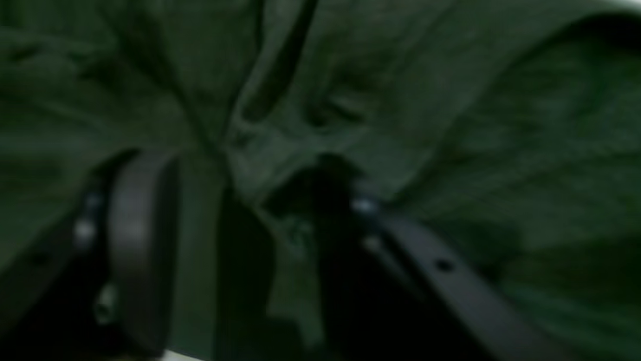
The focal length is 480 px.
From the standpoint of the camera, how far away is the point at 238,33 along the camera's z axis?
5.99 inches

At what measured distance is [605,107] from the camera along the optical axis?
0.442ft

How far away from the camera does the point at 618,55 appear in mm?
135

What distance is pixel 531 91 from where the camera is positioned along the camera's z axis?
0.137 m

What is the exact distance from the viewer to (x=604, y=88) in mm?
136

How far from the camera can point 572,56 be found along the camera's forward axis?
0.445ft
